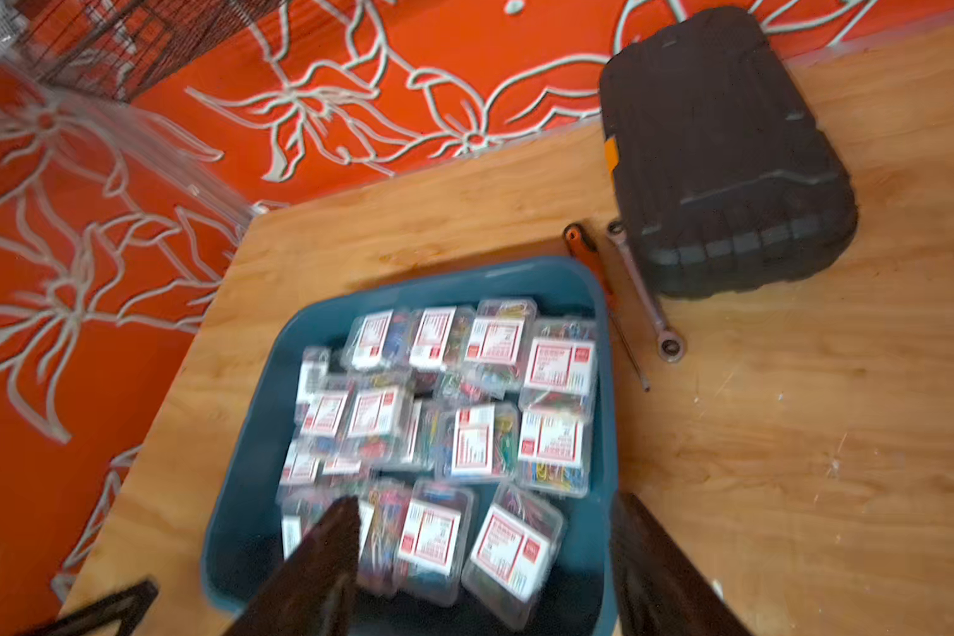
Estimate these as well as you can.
If you cut the photo in half but wanted to keep the black case @ (738,210), which half would you keep, right or left? Answer in JSON. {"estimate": "right"}
To make the centring error on the black case @ (738,210) worse, should the camera be rotated right or left? Answer in JSON. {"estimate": "left"}
Is the gripper's left side, from the camera's view, the side facing the silver wrench @ (671,344)? Answer in JSON. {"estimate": "no"}
